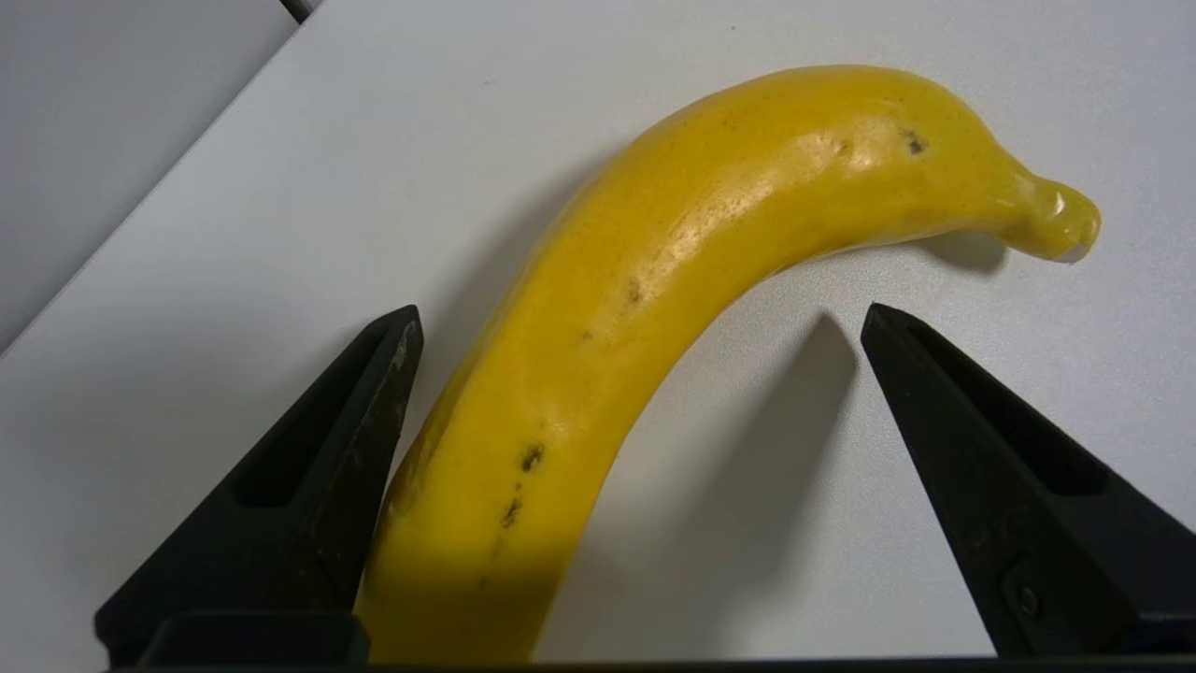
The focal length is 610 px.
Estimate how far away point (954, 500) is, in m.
0.09
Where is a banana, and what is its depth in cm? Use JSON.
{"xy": [598, 365], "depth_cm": 9.7}
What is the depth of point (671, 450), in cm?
13.8
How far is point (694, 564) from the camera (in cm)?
13.6
